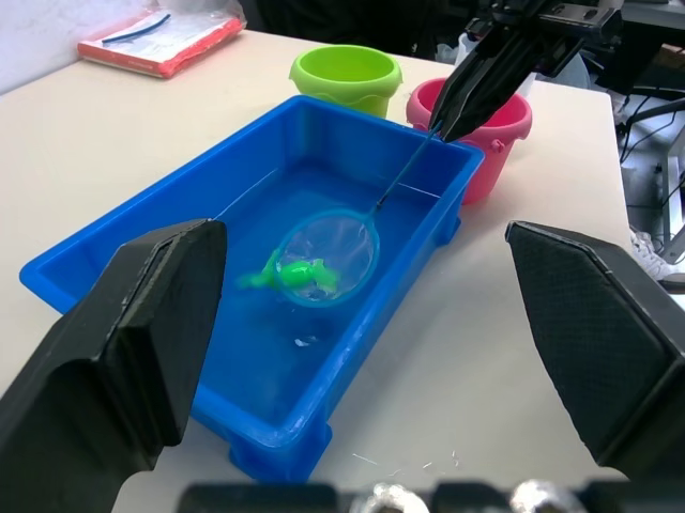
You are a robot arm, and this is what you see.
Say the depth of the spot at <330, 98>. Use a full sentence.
The spot at <330, 98> lies at roughly 0.382 meters from the camera.

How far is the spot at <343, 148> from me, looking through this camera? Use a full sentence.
The camera sees the spot at <343, 148> at a depth of 0.373 meters.

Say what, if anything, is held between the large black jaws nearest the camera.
The jaws nearest the camera are open and aren't holding anything.

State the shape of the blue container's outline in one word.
Rectangular

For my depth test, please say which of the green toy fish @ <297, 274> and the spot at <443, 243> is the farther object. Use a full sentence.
Of the green toy fish @ <297, 274> and the spot at <443, 243>, the camera is farther from the spot at <443, 243>.

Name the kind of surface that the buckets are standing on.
A pale tabletop

